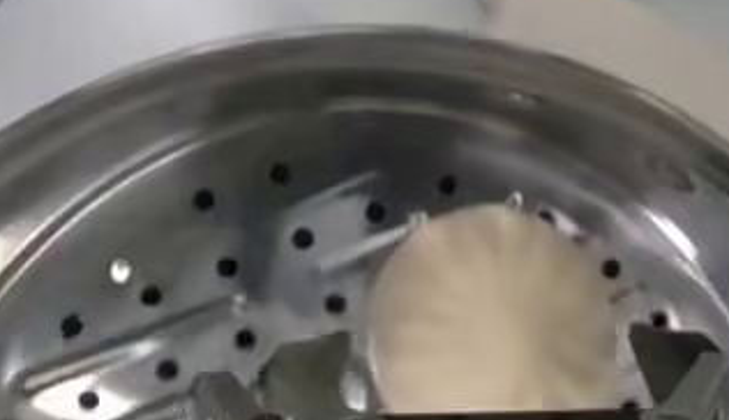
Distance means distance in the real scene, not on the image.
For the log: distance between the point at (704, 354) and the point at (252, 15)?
roughly 11.8in

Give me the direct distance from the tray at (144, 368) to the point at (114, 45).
8.2in

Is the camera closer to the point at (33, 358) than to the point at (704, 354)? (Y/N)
N

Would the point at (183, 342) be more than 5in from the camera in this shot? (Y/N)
Y

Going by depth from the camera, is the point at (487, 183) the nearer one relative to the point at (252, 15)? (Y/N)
Y

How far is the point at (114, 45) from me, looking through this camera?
About 15.8in from the camera.

